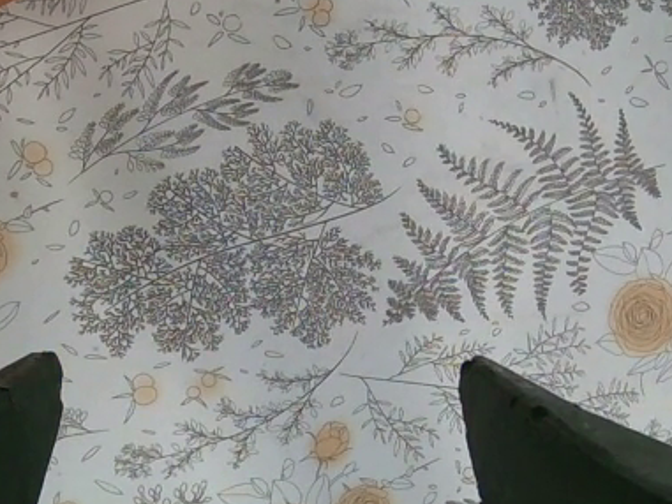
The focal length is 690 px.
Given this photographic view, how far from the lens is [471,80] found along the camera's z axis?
34.0 cm

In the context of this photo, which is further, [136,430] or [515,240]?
[515,240]

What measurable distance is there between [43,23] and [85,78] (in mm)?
29

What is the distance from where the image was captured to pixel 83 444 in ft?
1.003

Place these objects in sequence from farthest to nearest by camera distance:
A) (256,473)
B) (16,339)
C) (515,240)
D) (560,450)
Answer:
1. (515,240)
2. (256,473)
3. (16,339)
4. (560,450)

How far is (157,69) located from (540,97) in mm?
184

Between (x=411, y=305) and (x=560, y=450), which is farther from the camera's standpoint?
(x=411, y=305)

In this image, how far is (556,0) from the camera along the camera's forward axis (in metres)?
0.348

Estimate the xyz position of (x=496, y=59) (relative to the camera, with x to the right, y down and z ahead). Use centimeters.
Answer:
(7.6, -9.2, 34.3)

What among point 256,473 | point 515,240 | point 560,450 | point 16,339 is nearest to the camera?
point 560,450

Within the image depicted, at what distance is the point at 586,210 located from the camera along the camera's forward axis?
1.172ft

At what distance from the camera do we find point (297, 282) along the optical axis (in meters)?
0.325

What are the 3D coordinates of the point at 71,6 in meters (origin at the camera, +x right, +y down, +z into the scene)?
(-0.117, -0.109, 0.297)

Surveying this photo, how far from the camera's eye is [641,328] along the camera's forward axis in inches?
14.47

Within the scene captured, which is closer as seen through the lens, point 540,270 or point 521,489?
point 521,489

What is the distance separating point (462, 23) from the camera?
1.109 feet

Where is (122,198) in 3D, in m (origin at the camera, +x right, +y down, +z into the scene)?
(-0.097, -0.024, 0.305)

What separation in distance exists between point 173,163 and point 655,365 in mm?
266

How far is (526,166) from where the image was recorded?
349 millimetres

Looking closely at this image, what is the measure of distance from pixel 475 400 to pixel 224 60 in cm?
22.3

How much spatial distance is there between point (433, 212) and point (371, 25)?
0.092 m

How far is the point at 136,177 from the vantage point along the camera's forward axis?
306 millimetres

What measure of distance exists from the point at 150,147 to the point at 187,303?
7.4 centimetres
